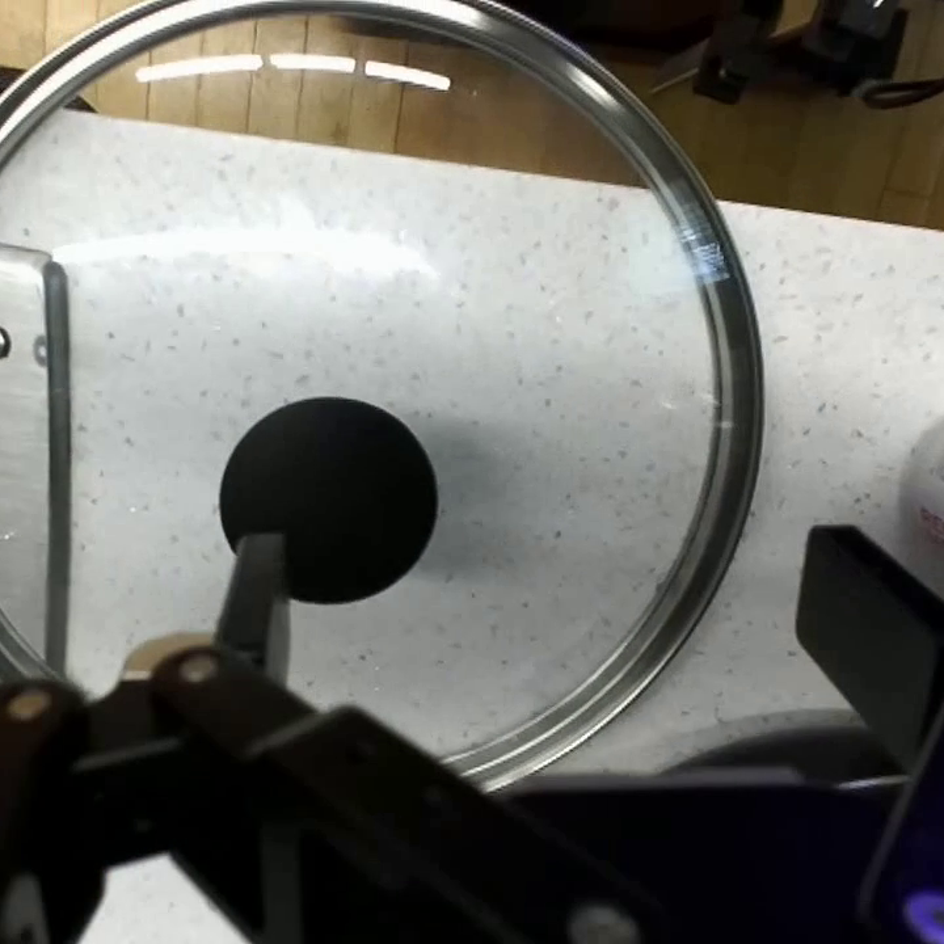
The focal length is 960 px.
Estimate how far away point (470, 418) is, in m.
0.318
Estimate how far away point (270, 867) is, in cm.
9.7
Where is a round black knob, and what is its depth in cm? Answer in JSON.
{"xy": [331, 483], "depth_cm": 24.9}
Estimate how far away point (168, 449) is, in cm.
32.0
